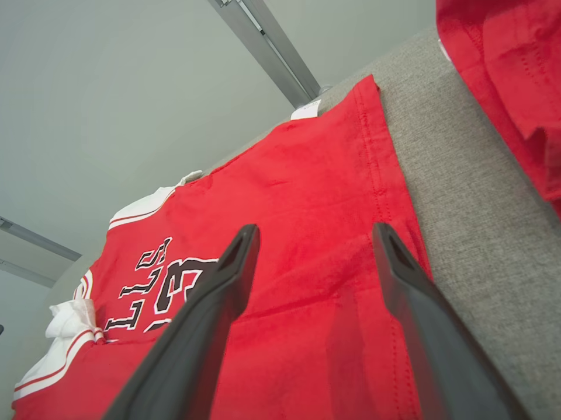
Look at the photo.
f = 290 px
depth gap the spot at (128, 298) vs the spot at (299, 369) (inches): 5.6
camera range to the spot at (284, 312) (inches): 6.0
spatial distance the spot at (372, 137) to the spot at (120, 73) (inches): 22.6
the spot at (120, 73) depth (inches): 22.5
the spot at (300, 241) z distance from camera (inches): 6.8
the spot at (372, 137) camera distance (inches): 7.4
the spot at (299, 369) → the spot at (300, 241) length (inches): 2.7
